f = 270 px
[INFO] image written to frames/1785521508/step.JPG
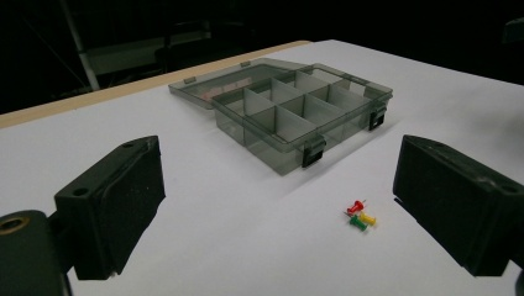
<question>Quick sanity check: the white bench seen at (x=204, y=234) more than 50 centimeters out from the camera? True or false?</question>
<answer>False.</answer>
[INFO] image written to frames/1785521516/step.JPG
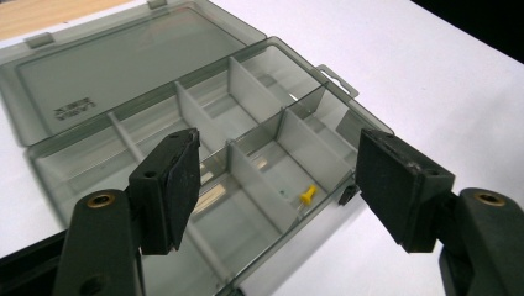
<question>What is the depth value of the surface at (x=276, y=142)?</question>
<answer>22.0 centimeters.</answer>
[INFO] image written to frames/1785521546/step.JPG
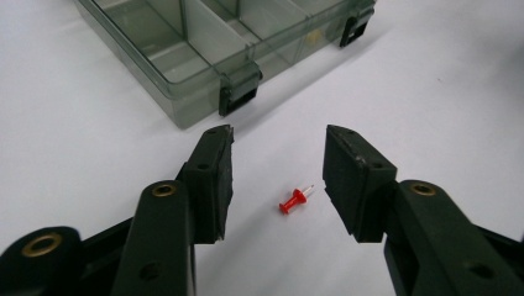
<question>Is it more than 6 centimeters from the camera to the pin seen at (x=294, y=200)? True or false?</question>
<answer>True.</answer>
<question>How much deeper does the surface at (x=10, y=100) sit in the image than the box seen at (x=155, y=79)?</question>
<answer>2.3 centimeters.</answer>
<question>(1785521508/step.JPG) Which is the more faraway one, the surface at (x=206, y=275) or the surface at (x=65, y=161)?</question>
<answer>The surface at (x=65, y=161).</answer>
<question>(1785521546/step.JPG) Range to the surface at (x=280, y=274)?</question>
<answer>12.8 centimeters.</answer>
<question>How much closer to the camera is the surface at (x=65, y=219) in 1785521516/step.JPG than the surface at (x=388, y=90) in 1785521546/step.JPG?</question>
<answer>6.6 centimeters.</answer>
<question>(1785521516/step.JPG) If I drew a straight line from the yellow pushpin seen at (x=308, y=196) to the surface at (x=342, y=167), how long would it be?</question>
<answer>3.6 centimeters.</answer>
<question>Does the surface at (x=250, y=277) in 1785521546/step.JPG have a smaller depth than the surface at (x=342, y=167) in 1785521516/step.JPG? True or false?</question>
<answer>True.</answer>
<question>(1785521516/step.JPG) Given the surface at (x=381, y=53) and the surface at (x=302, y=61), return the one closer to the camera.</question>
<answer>The surface at (x=302, y=61).</answer>
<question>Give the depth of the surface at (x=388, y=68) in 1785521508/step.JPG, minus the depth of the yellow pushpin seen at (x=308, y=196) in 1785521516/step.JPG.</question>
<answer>33.5 centimeters.</answer>
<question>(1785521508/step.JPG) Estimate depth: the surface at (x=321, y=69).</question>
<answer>41.9 centimeters.</answer>
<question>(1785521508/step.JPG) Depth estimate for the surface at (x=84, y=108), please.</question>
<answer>37.8 centimeters.</answer>
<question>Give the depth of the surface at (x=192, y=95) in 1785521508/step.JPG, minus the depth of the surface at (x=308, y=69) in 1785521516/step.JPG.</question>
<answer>16.0 centimeters.</answer>
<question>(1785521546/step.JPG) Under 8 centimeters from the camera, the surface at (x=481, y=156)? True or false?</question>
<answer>False.</answer>
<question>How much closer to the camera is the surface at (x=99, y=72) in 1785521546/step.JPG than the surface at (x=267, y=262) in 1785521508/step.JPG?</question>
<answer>2.7 centimeters.</answer>
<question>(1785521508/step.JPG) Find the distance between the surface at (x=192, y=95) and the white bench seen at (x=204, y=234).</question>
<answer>22.6 centimeters.</answer>
